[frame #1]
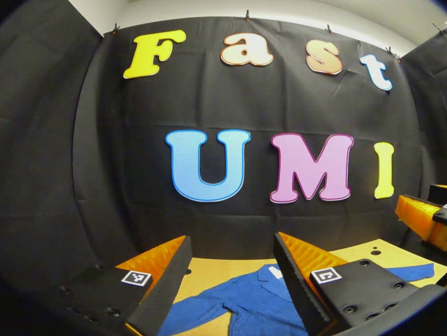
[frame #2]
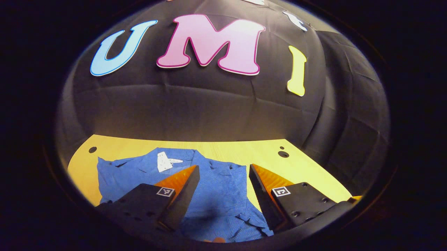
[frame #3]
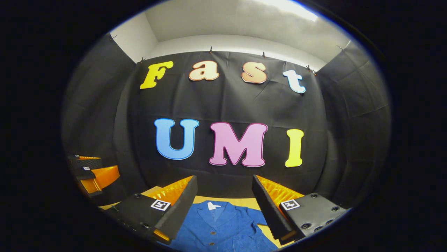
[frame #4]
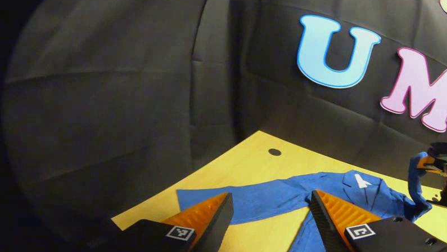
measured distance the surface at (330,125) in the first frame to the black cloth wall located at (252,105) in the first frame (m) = 0.35
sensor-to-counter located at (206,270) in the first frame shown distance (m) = 0.61
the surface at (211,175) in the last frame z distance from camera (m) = 0.49
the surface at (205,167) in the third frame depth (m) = 0.70
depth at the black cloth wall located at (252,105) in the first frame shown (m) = 0.70
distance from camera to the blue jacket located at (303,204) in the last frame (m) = 0.40
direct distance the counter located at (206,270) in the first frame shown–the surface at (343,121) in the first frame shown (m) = 0.89
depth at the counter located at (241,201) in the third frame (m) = 0.63
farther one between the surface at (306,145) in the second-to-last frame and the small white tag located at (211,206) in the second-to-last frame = surface at (306,145) in the second-to-last frame
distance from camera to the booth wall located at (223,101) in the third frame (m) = 0.74
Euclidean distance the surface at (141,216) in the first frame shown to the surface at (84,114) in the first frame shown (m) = 0.59
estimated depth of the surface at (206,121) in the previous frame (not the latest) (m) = 0.73
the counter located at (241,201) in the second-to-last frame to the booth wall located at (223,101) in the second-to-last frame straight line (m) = 0.80
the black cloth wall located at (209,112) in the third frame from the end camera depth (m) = 0.38
